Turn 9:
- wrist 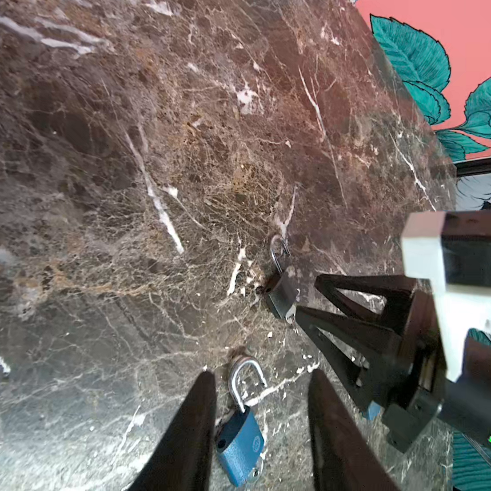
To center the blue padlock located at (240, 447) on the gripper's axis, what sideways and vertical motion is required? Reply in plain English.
For a straight-on approach to the blue padlock located at (240, 447), shift the end effector 1.1 centimetres left and 16.1 centimetres down.
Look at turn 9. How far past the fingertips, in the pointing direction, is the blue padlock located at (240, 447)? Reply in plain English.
The remaining forward travel before the fingers are even with the blue padlock located at (240, 447) is 6.8 centimetres.
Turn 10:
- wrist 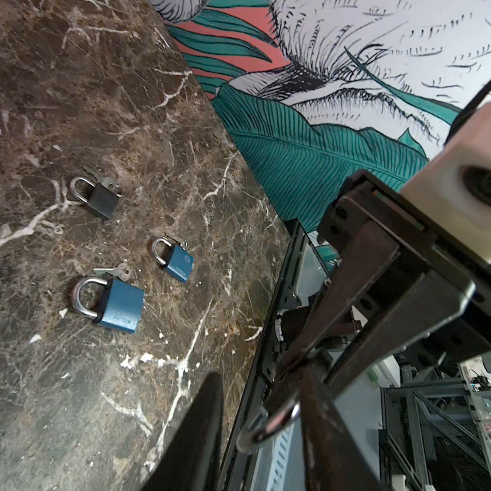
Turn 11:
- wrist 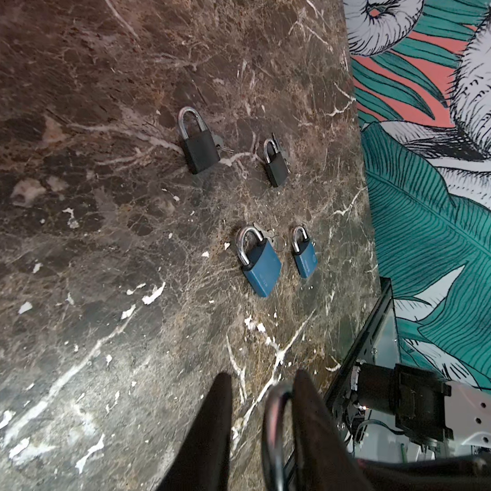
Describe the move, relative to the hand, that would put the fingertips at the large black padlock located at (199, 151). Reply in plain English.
To land the fingertips on the large black padlock located at (199, 151), translate the gripper 4.7 centimetres left, 1.8 centimetres up and 19.1 centimetres forward.
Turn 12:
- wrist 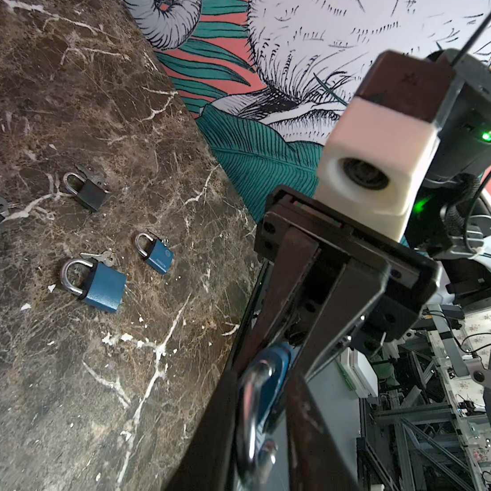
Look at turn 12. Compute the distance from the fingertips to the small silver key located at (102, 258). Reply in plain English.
The small silver key located at (102, 258) lies roughly 33.5 centimetres from the fingertips.
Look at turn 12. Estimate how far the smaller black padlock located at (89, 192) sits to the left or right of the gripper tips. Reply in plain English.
With respect to the gripper tips, the lateral displacement of the smaller black padlock located at (89, 192) is 20.6 centimetres left.
